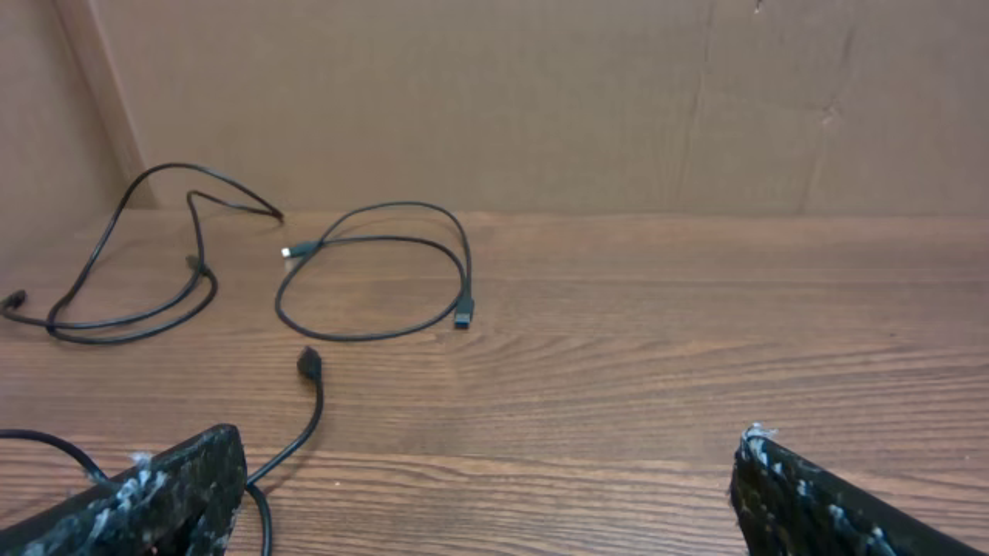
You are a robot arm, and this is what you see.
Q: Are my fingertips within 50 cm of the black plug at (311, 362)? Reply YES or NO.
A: YES
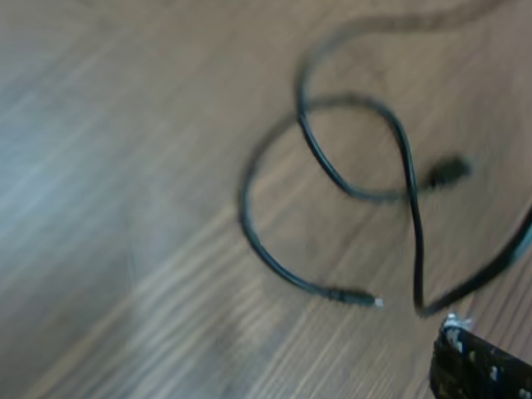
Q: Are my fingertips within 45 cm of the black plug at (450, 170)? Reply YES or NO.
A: YES
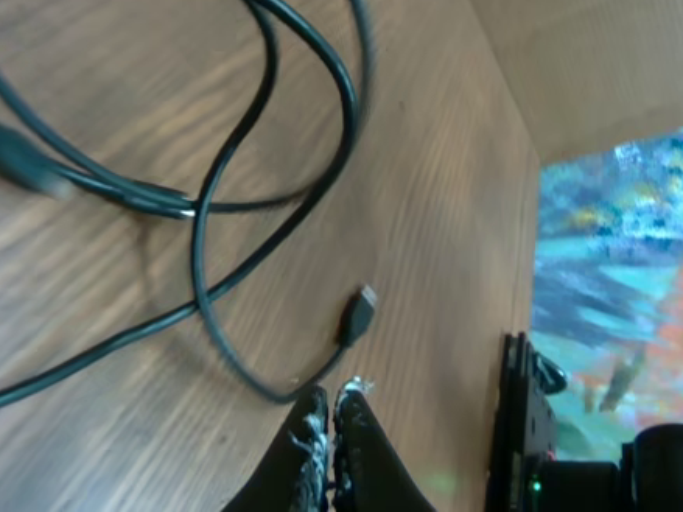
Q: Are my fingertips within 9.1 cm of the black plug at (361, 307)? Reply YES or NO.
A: NO
